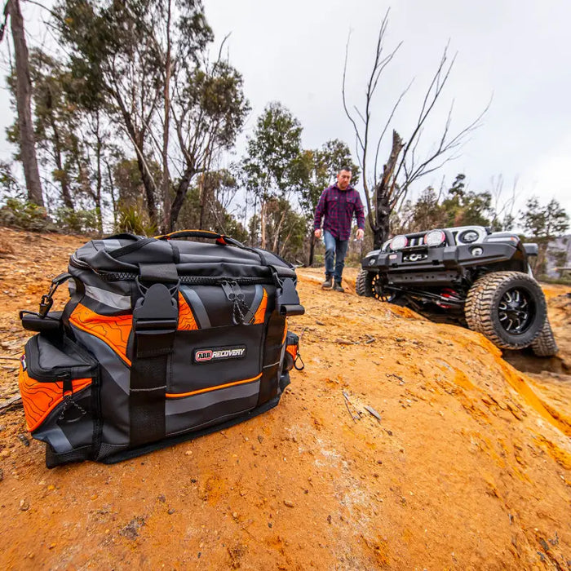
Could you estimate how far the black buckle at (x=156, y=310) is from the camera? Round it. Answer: about 47 cm
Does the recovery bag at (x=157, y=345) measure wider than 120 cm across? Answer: no
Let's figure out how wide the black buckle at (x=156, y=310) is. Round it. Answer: about 7 cm
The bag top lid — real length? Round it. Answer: about 39 cm
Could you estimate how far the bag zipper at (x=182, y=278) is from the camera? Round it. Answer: about 53 cm
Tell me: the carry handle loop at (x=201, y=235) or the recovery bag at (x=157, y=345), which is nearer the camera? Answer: the recovery bag
